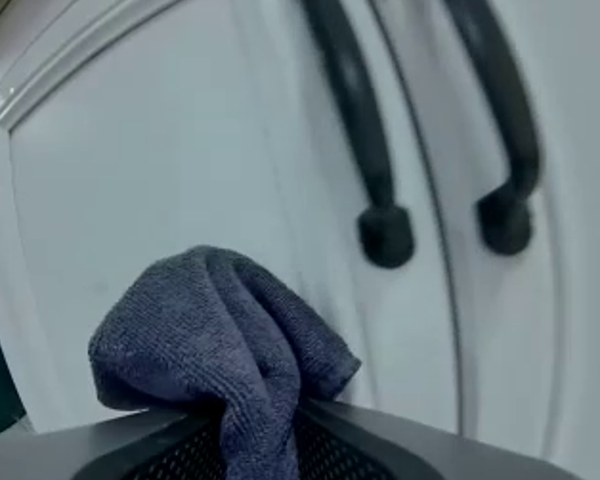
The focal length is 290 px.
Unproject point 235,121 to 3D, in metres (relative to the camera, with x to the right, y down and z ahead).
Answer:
(-0.024, -0.047, 0.107)

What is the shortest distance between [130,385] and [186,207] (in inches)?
2.84

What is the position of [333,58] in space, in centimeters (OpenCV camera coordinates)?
(1.0, -4.8, 7.1)

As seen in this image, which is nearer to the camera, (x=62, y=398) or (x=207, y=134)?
(x=207, y=134)

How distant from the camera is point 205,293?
0.094 metres

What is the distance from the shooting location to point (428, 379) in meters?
0.094

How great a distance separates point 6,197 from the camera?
5.79 inches

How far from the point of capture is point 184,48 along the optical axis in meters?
0.110

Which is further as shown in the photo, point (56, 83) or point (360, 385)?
point (56, 83)

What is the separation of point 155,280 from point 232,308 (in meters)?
0.030

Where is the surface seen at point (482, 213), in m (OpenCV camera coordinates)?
(0.055, -0.009, 0.081)

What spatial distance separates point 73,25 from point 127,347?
18.5cm

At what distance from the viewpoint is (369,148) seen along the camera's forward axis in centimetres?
7.2

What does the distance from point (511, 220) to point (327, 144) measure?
0.063 m

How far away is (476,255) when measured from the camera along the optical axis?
0.087 meters

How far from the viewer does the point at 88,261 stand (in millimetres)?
131

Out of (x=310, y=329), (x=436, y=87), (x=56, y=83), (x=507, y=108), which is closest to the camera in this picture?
(x=507, y=108)

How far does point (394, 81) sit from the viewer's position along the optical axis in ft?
0.287

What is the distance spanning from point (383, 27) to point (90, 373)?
0.225 metres

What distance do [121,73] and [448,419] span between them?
8.31 inches

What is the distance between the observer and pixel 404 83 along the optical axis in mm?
86

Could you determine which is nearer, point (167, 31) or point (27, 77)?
point (167, 31)

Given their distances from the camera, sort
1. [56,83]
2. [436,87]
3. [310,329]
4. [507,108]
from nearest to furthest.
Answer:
[507,108] → [436,87] → [310,329] → [56,83]
